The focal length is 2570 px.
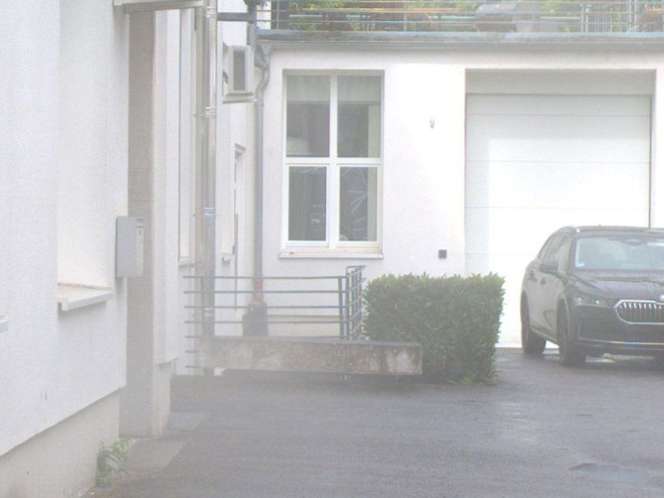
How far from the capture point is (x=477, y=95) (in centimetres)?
3320

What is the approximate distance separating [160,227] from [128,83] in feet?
2.72

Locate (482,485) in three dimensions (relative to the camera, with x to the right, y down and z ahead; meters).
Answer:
(0.85, 1.33, 14.54)

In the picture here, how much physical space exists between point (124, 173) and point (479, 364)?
10507 mm

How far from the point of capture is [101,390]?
40.5 ft

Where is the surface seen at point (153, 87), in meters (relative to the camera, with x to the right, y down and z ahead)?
(-1.13, -1.02, 16.38)

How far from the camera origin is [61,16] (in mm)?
10939

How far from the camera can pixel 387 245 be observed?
33.7 meters

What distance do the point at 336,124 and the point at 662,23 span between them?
516 centimetres

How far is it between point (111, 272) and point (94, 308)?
1598mm

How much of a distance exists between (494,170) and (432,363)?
12.3 metres

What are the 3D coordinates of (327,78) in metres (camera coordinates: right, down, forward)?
(-0.06, -2.23, 33.84)

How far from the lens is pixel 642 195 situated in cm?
3385

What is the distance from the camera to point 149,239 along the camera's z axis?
1360cm

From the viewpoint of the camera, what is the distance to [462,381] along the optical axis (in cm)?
2425

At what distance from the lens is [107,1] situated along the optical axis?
13250 millimetres

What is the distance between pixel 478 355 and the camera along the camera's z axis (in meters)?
23.3
